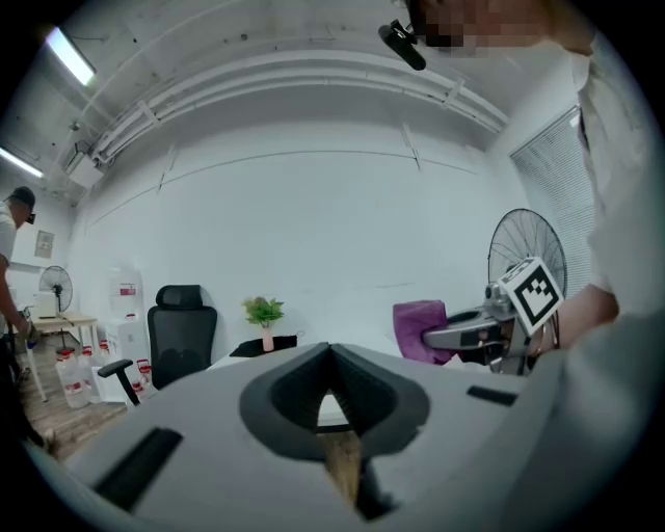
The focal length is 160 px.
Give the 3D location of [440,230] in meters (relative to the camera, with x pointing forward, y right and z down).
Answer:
(1.079, 0.846, -0.283)

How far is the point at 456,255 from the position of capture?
106.3 cm

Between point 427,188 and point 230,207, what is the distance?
157.7 cm

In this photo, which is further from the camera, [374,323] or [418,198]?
[418,198]

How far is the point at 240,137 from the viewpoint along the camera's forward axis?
1.089 meters

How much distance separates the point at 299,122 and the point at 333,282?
150.5 centimetres

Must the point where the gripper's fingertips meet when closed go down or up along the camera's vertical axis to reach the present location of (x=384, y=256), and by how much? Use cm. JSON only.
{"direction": "up", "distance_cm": 12.0}

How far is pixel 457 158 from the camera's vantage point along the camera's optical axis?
4.055 feet

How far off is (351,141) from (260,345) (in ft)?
5.533

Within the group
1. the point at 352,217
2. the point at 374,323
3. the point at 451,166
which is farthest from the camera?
the point at 451,166

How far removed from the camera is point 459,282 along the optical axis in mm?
1035

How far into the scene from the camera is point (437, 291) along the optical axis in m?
1.011

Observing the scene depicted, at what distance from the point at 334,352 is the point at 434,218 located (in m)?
1.354

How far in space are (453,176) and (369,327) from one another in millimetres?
1609

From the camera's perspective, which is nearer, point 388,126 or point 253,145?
point 253,145

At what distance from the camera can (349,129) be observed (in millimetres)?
1174

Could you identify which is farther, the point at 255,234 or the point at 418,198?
the point at 418,198

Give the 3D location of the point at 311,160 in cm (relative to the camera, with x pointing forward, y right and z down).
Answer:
(108.9, -16.7, -83.0)

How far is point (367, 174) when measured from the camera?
110.3 centimetres

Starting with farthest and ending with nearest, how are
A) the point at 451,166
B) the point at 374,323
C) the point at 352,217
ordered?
the point at 451,166 → the point at 352,217 → the point at 374,323

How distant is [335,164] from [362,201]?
37.9 cm

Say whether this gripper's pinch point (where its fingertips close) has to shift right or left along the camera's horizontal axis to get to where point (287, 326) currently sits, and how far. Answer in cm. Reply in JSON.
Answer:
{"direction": "left", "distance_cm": 28.9}

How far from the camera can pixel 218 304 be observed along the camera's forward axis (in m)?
0.902

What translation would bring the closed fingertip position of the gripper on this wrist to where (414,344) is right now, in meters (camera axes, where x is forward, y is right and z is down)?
(0.075, 0.102, 0.053)

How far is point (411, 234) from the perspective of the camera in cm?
105.4

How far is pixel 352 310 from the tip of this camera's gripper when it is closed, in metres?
0.883

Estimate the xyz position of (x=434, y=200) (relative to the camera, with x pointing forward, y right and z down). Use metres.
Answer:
(1.117, 0.853, -0.552)
